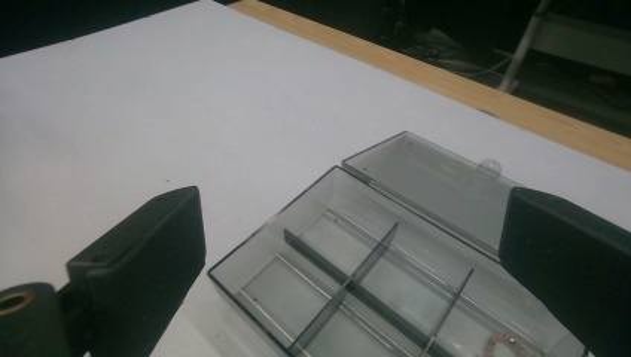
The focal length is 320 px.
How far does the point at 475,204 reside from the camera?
0.28 m

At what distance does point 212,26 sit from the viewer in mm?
555

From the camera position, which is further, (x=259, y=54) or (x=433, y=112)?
(x=259, y=54)

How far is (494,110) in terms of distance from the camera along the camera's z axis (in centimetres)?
40.4

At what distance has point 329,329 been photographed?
211mm

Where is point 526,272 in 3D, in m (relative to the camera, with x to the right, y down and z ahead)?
(0.053, 0.024, 0.080)

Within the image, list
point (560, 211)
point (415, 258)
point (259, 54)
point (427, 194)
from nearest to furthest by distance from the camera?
point (560, 211) → point (415, 258) → point (427, 194) → point (259, 54)

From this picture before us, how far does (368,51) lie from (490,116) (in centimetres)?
22.6

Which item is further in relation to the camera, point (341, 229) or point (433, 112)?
point (433, 112)

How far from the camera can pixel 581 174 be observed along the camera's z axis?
314 mm

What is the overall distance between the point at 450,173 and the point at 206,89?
1.010 ft

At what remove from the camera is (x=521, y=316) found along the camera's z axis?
0.21 metres

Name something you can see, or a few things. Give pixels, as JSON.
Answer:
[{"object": "small ring", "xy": [505, 339]}]

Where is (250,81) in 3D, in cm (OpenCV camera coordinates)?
(-8.5, -12.8, 42.7)

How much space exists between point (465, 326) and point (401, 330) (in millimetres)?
43

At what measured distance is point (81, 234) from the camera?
261mm

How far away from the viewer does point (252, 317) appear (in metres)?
0.18

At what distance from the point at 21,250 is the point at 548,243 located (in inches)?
13.19
